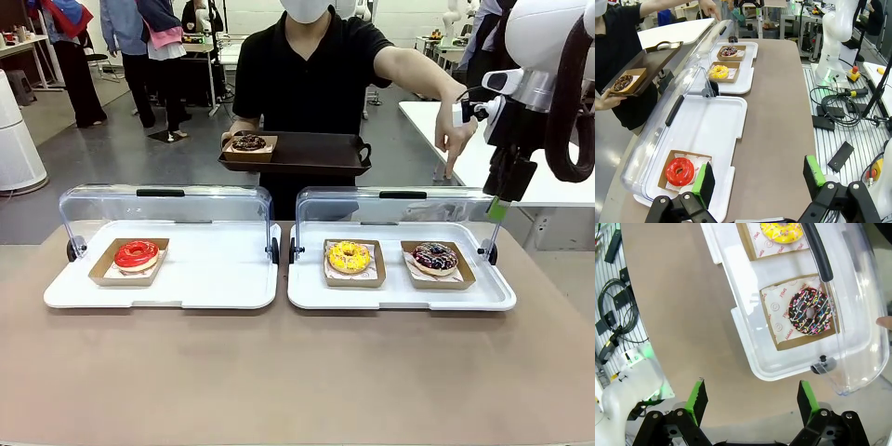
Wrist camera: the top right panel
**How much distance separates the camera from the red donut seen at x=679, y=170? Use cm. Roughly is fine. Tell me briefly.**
Depth: 45 centimeters.

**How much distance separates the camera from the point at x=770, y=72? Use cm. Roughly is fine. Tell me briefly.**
Depth: 77 centimeters.

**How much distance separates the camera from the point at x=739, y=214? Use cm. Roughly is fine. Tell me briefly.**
Depth: 39 centimeters.

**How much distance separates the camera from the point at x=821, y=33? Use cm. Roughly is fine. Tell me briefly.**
Depth: 208 centimeters.

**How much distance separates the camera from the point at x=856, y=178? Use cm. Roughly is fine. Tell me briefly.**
Depth: 54 centimeters.

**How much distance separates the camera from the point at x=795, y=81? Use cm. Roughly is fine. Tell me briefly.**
Depth: 72 centimeters.

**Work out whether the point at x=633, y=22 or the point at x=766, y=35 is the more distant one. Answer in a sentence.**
I'd go with the point at x=766, y=35.

